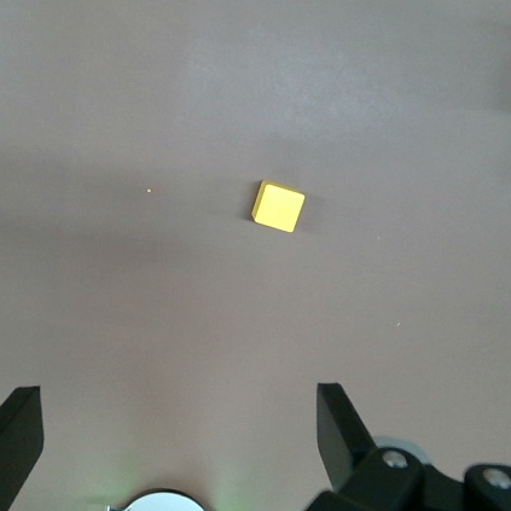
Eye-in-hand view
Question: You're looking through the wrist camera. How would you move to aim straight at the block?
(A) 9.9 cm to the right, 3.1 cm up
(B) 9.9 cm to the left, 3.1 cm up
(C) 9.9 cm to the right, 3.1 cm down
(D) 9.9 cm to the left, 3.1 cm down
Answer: A

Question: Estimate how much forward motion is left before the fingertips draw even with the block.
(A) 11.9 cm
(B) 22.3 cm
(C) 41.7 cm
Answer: C

